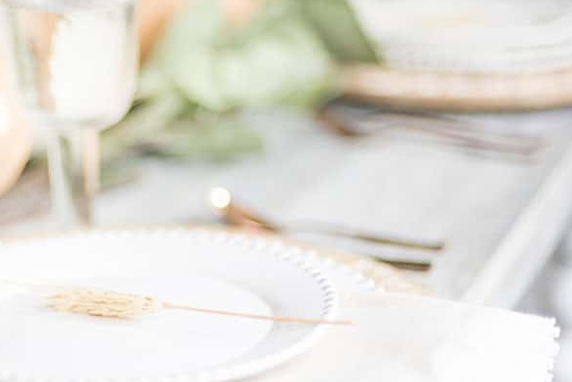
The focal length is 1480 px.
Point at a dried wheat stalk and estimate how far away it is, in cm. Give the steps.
Location: (147, 306)
Endpoints: (47, 297), (347, 325)
Size in the image = √((347 − 47)² + (325 − 297)²) = 301 px
Physical size ≈ 16.1 cm
Depth = focal length × physical size ÷ size in the image = 1480 × 16.1 ÷ 301 = 79.2 cm
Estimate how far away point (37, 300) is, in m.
0.81
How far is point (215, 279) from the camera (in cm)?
83.4
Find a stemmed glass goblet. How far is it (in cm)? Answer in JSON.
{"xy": [71, 33], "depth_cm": 96.0}
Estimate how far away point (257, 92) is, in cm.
127.4
